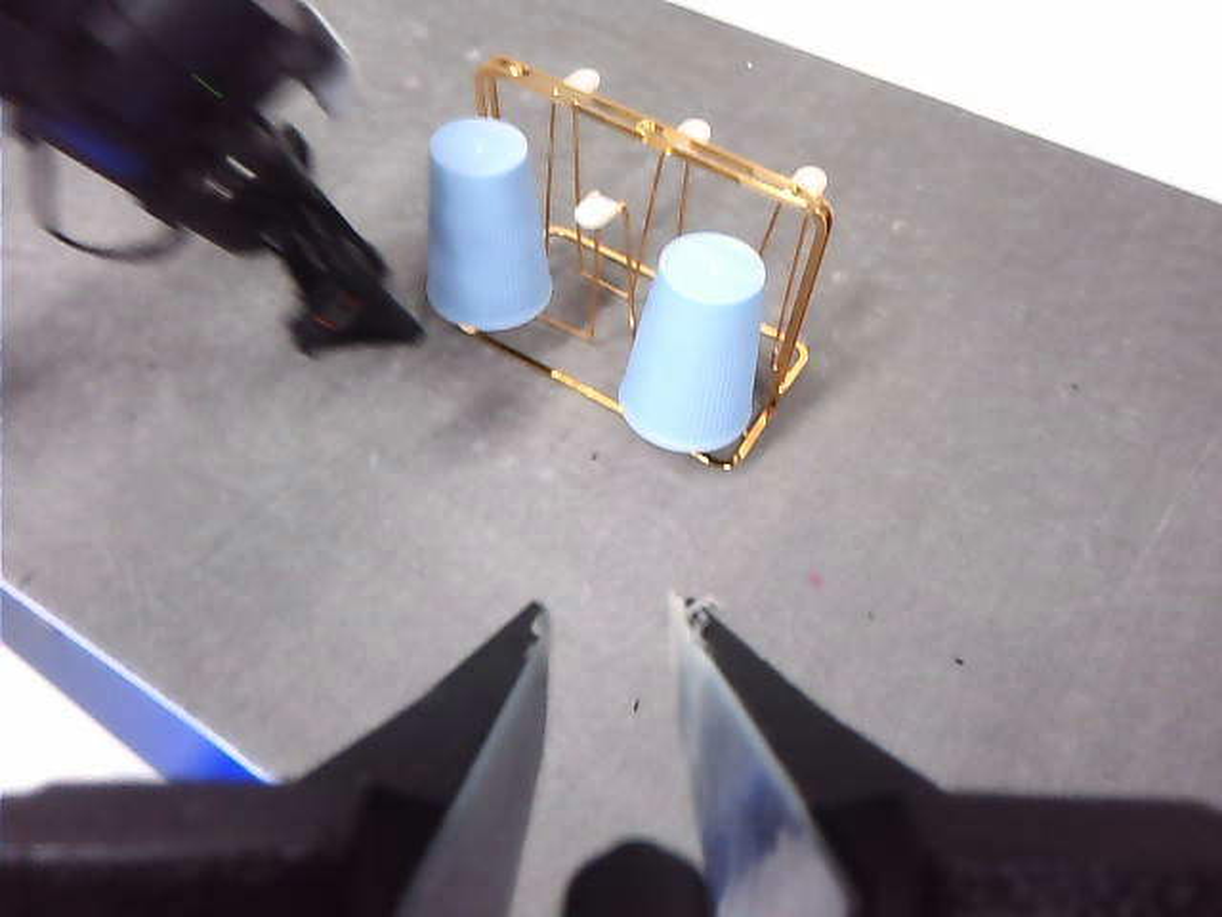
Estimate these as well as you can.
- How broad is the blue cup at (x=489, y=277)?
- Approximately 6.2 cm.
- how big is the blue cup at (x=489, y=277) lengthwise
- That's around 11.7 cm.
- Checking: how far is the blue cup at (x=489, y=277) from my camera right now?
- I'd say 49.4 cm.
